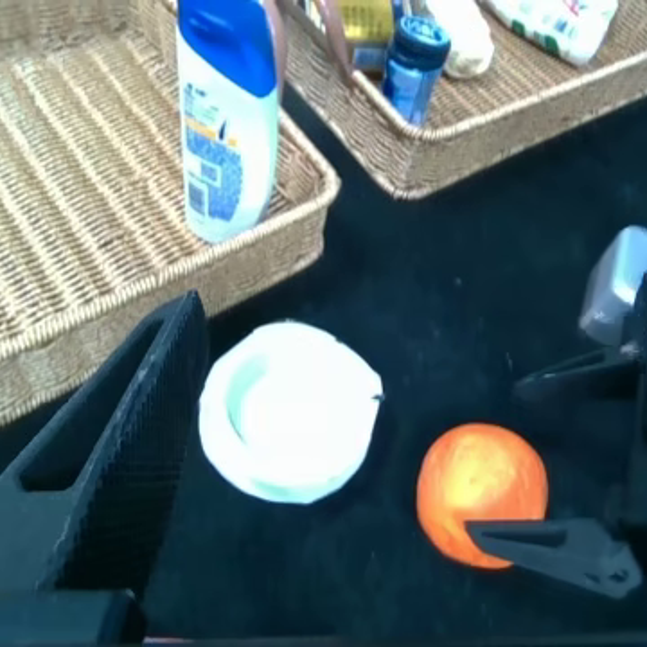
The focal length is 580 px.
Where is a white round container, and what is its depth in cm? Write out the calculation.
Location: (288, 408)
Endpoints: (259, 498), (315, 328)
Size in the image = sqrt((315 - 259)^2 + (498 - 328)^2) = 179 px
Physical size: about 10.4 cm
Depth = focal length * physical size / size in the image = 580 * 10.4 / 179 = 33.7 cm
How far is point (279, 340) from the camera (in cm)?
35.1
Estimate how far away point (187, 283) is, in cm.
33.8
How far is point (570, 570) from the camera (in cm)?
23.5
